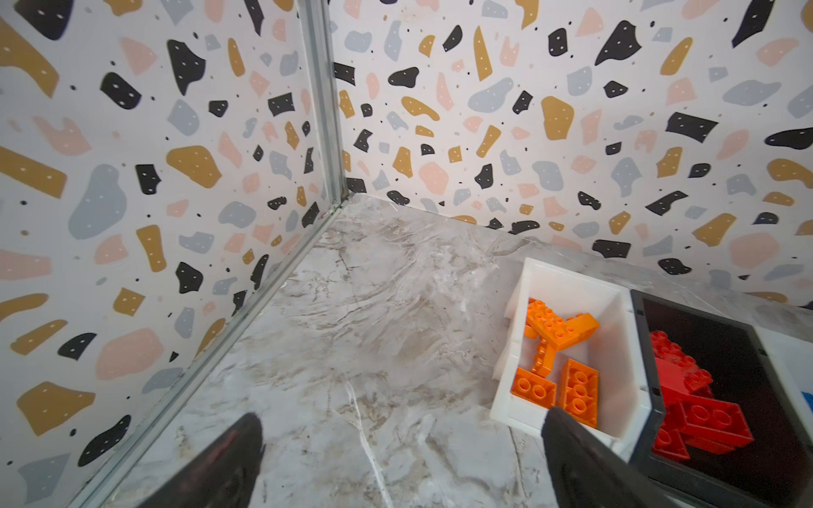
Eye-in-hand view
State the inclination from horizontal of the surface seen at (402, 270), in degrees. 0°
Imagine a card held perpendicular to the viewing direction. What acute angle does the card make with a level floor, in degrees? 47°
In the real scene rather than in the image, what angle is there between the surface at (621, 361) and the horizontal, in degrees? 90°
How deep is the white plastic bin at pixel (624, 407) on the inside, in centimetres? 7.4 cm
